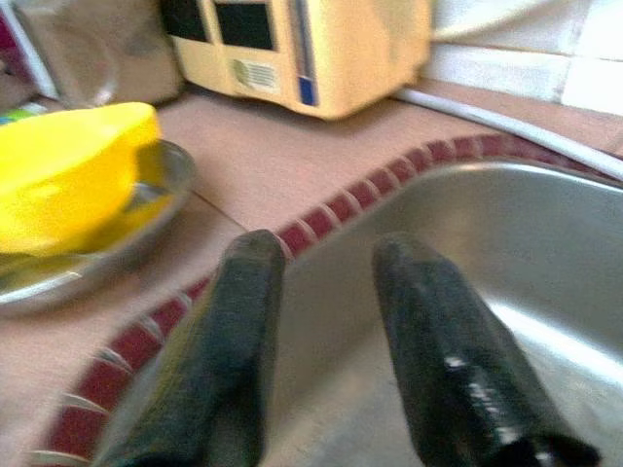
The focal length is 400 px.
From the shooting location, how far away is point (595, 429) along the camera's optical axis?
10.13 inches

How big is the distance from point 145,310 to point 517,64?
32.5cm

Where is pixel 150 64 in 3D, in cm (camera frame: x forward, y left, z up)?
(36.9, 15.2, 15.8)

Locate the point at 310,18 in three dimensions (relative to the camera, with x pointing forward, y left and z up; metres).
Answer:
(0.244, 0.000, 0.133)

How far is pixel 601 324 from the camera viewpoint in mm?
268

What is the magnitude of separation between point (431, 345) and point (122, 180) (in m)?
0.201

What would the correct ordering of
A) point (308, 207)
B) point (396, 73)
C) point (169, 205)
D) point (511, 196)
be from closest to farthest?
point (169, 205)
point (308, 207)
point (511, 196)
point (396, 73)

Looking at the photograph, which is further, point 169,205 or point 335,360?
point 335,360

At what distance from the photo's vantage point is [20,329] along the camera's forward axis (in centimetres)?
18.0

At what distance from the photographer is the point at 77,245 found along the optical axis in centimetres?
20.9

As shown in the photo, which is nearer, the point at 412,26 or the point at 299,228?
the point at 299,228

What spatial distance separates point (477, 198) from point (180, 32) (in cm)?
29.9

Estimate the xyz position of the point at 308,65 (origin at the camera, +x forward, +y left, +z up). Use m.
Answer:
(0.266, 0.001, 0.113)

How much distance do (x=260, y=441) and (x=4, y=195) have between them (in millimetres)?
179

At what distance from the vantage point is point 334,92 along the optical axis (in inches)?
10.66

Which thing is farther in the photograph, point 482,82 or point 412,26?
point 482,82

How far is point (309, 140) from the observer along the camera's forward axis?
0.301 metres

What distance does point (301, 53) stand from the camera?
26.4 centimetres

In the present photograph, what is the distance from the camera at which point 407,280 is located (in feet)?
0.247

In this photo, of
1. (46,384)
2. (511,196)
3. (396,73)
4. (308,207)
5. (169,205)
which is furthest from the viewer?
(396,73)

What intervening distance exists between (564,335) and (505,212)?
0.347ft

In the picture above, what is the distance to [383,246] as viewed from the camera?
96 millimetres

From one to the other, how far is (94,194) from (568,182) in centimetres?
27.7
